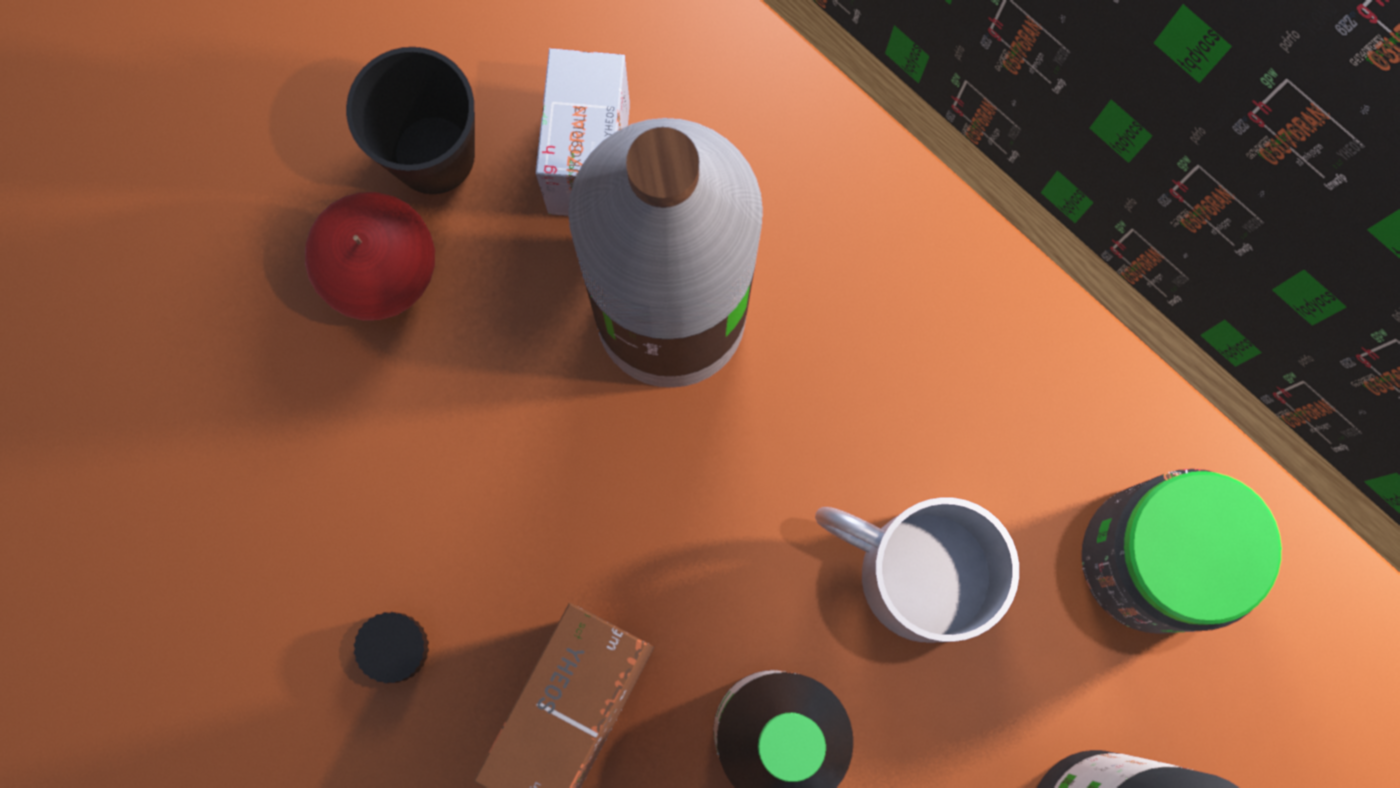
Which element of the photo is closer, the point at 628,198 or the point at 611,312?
the point at 628,198

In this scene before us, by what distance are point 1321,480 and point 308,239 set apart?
1.320 m

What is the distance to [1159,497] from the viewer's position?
0.889 m

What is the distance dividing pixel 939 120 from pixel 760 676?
4.002 feet

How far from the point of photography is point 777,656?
977 mm

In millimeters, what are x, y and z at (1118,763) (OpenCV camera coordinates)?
(213, 188, 873)

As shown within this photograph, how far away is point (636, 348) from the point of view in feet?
2.929

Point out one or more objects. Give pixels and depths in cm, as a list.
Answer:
- mug [933, 568]: 98.2 cm
- bottle [667, 247]: 73.9 cm

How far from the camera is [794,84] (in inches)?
40.52

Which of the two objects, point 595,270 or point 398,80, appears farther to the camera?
point 398,80

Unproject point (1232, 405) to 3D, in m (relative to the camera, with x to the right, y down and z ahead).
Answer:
(0.594, 0.013, 1.914)

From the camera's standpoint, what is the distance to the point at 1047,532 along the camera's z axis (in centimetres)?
98.9

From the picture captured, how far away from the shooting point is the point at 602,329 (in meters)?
0.922

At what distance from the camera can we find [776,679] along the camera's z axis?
838 millimetres

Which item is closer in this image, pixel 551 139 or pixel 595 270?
pixel 595 270

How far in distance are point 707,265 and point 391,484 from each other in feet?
1.038

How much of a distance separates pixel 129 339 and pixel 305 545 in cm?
16.1

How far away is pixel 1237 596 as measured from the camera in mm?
882
